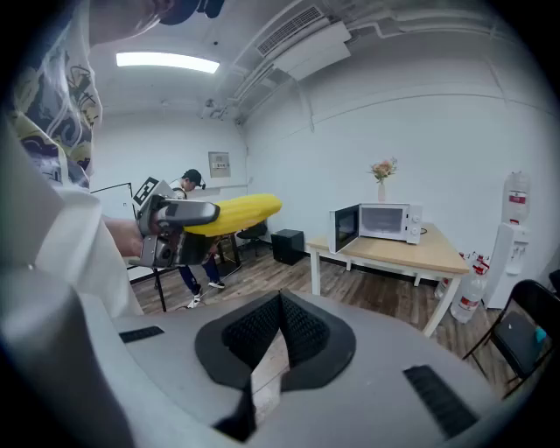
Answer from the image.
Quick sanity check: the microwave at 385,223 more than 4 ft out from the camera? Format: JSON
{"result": false}

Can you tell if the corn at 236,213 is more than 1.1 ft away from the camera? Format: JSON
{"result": false}

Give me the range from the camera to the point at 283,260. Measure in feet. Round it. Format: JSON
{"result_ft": 7}

